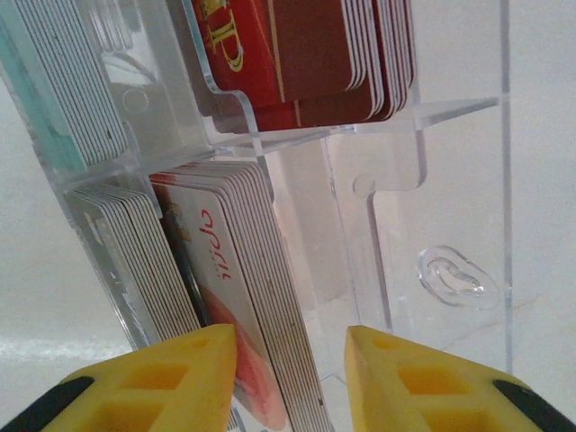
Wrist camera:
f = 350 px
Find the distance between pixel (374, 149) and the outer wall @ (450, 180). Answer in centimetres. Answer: They're about 5.8 centimetres apart.
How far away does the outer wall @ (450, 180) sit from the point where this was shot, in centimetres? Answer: The outer wall @ (450, 180) sits about 20.2 centimetres away.
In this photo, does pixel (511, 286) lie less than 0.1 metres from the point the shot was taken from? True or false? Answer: false
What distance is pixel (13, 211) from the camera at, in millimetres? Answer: Its depth is about 123 millimetres.
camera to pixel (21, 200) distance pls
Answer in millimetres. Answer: About 123 millimetres.
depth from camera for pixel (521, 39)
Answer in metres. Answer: The depth is 0.198 metres.
